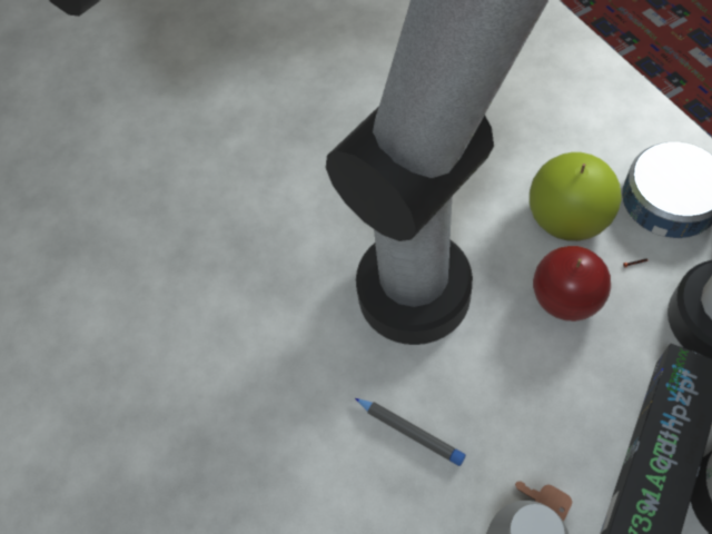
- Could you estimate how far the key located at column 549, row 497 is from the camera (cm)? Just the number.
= 55
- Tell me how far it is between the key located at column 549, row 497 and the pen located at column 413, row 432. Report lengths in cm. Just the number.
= 11
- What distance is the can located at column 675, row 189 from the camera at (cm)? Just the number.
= 64
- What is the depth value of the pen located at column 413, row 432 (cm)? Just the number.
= 58
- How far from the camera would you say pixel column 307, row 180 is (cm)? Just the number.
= 72
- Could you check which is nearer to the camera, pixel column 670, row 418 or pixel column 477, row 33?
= pixel column 477, row 33
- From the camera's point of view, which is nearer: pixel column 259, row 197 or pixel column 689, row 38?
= pixel column 259, row 197
